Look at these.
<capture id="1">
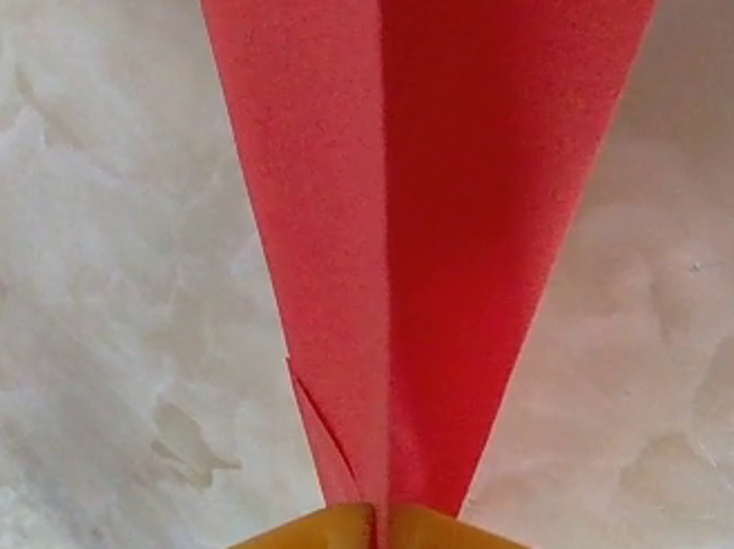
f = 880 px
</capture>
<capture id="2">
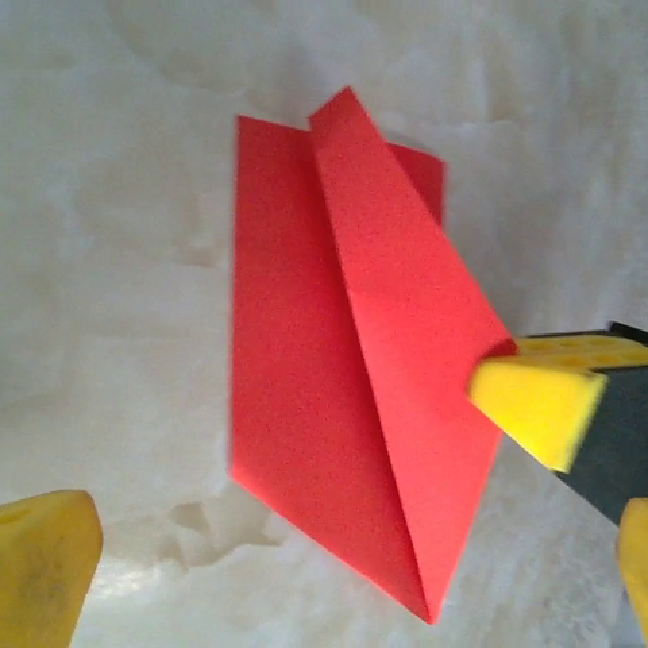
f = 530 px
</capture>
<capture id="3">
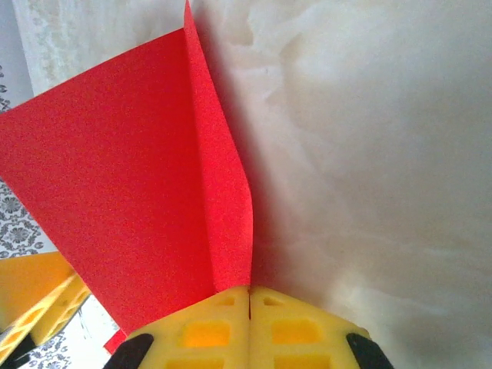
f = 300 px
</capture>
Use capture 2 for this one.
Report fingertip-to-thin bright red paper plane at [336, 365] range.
8.5 centimetres.
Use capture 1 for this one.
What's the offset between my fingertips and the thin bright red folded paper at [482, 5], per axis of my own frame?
1.3 centimetres right; 4.9 centimetres up; 3.7 centimetres forward.
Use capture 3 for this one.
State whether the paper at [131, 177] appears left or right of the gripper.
Left.
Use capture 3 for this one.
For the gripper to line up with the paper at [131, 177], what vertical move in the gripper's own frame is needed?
2.9 centimetres up.
